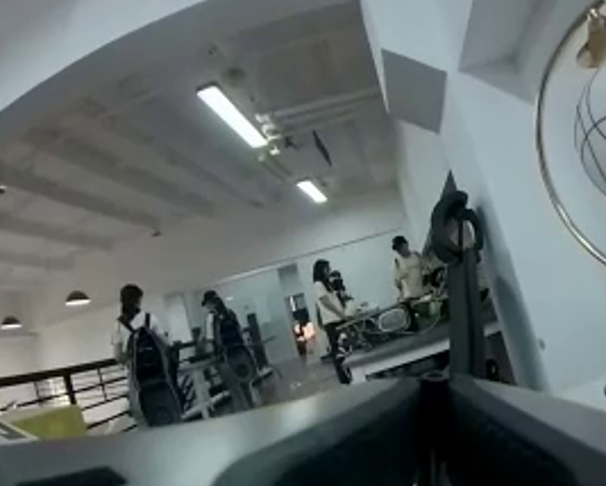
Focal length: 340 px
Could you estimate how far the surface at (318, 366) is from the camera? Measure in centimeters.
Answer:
489.4 centimeters
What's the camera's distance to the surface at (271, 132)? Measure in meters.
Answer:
3.716 meters
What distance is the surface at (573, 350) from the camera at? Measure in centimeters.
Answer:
61.3 centimeters
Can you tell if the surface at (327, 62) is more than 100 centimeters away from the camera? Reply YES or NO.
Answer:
YES
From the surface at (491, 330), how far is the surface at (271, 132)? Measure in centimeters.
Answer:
308.4 centimeters
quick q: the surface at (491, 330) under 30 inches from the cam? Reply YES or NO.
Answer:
NO
